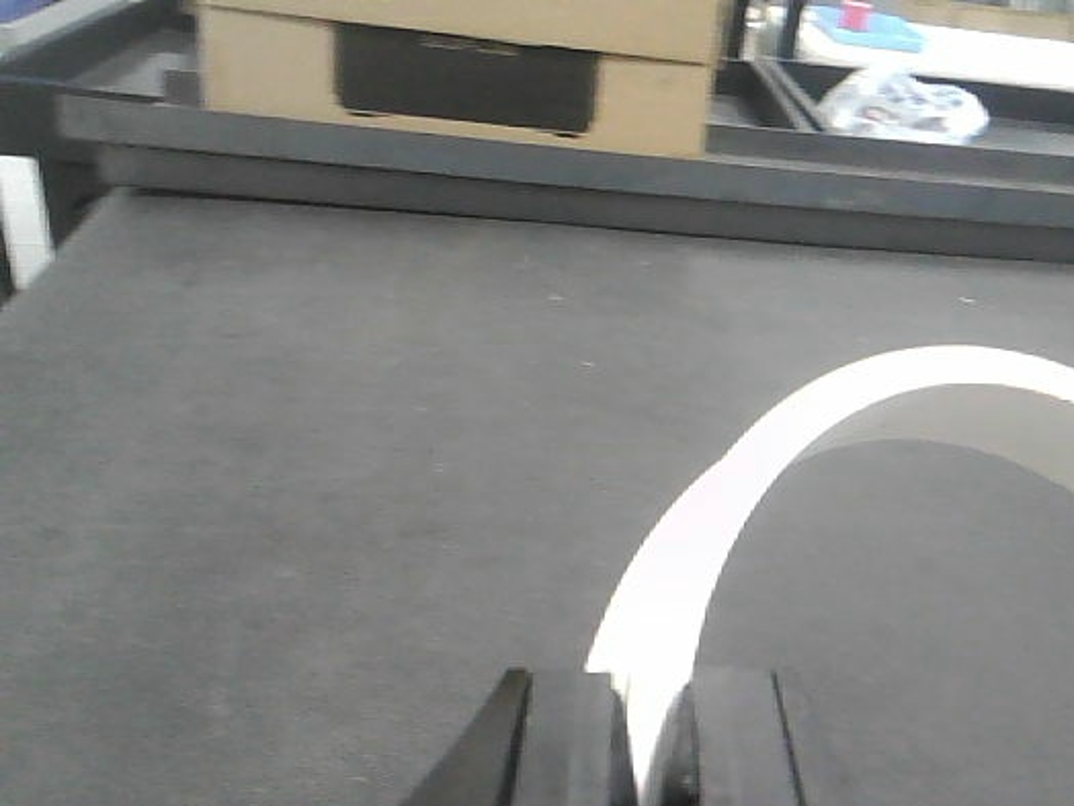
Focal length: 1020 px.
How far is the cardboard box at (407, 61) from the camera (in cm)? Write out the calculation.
Physical size ≈ 45.7 cm
Edges: (200, 41), (710, 92)
Size in the image = √((710 − 200)² + (92 − 41)²) = 513 px
Depth = focal length × physical size ÷ size in the image = 1020 × 45.7 ÷ 513 = 90.9 cm
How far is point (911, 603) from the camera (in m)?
0.57
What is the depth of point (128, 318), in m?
0.75
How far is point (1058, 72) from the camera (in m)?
2.21
